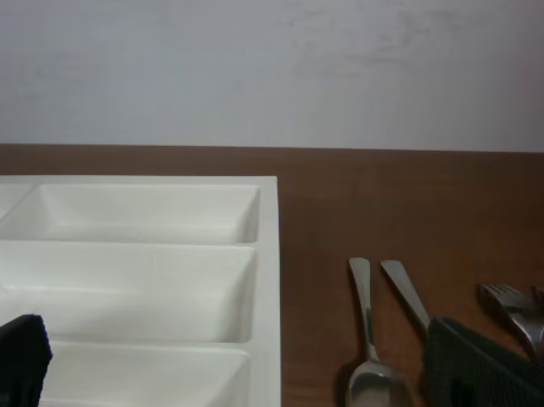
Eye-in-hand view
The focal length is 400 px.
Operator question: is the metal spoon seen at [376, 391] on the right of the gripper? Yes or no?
Yes
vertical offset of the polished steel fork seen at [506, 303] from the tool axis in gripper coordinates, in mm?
You'd move 139 mm down.
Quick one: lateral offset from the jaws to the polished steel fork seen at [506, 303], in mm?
From here, 217 mm right.
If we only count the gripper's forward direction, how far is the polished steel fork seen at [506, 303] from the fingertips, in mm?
Approx. 175 mm.
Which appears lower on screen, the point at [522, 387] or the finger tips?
The point at [522, 387] is lower in the photo.
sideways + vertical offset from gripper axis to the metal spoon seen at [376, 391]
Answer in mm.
Move the gripper 95 mm right and 157 mm down.
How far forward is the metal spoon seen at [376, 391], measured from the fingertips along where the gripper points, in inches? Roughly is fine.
Roughly 4 in ahead of the tips.
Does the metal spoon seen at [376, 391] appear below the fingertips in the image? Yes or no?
Yes.
